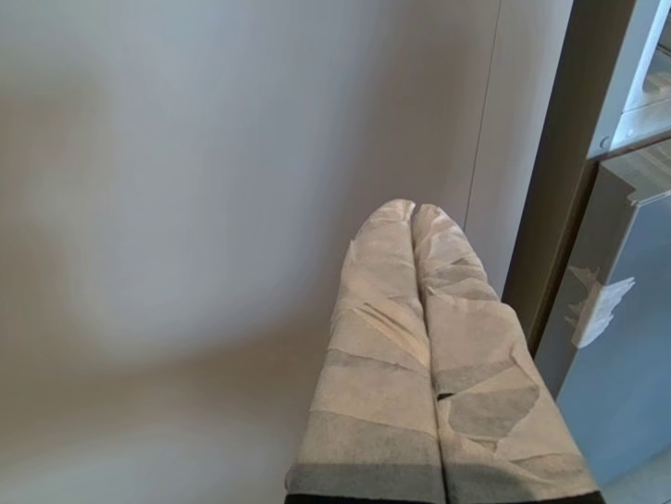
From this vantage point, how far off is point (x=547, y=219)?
approx. 590 millimeters

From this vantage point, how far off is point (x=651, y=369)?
approx. 767 millimeters

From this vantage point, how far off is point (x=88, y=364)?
approx. 444 millimeters

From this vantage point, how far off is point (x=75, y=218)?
approx. 364 millimeters

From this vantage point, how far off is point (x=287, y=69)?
approx. 364 millimeters

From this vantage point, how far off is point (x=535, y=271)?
approx. 636 millimeters

